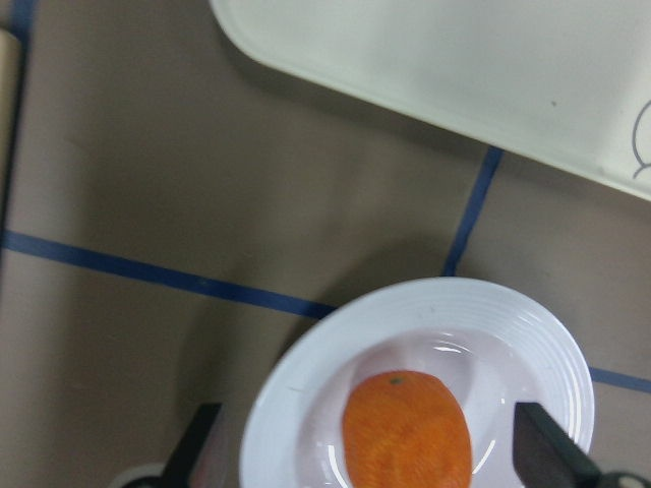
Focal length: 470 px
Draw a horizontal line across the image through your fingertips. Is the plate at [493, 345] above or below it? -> above
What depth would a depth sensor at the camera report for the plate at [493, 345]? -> 279 mm
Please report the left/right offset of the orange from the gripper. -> right 26 mm
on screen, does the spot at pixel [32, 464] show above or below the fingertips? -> below
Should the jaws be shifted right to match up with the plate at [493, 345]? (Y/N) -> Y
